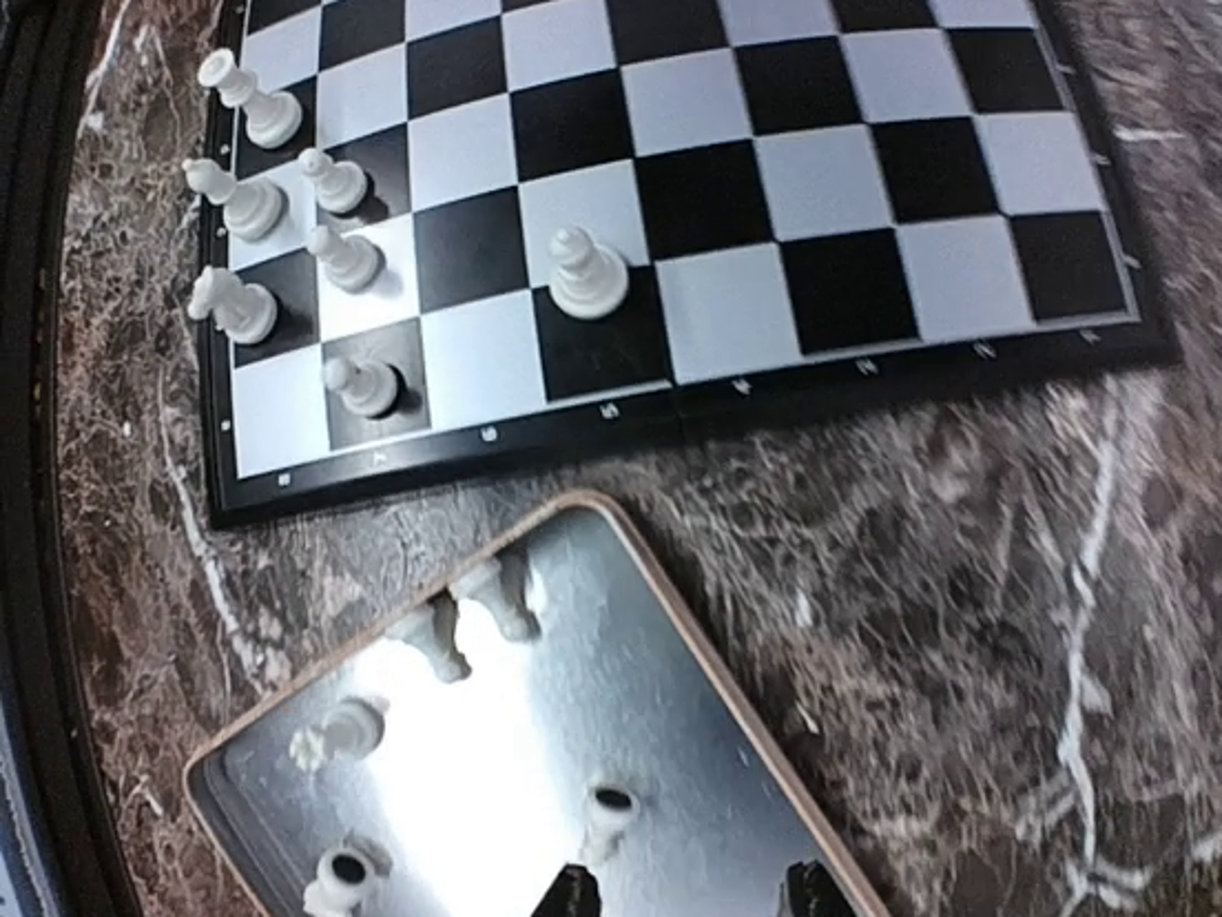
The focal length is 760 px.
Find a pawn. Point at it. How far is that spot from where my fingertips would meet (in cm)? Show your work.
Where the fingertips would meet: pixel (690, 898), depth ~ 9.4 cm
Pawn: pixel (592, 277), depth ~ 17.8 cm
Forward = object depth - fingertip depth = 17.8 - 9.4 = 8.4 cm
Right of the fingertips ~ -2.4 cm
Down from the fingertips ~ -10.9 cm
Straight-line distance = sqrt(forward**2 + right**2 + down**2) = sqrt(8.4**2 + (-2.4)**2 + (-10.9)**2) = 14.0 cm
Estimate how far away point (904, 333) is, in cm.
18.3
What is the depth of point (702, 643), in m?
0.189
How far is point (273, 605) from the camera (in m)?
0.209
